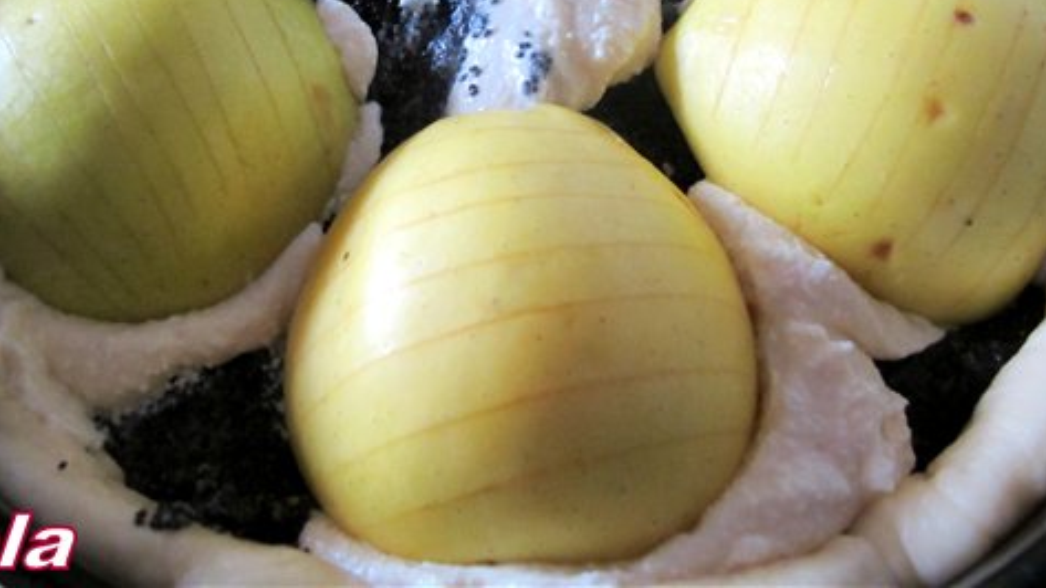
What's the distance from my viewpoint to the peeled apple half near (520, 350)? Answer: Around 333 millimeters
What's the distance from my viewpoint to the surface at (32, 47)? Answer: Around 358 millimeters
What's the distance from my viewpoint to the surface at (704, 51)? Answer: Around 377 millimeters
What's the distance from my viewpoint to the surface at (164, 107)? Answer: Around 355 millimeters
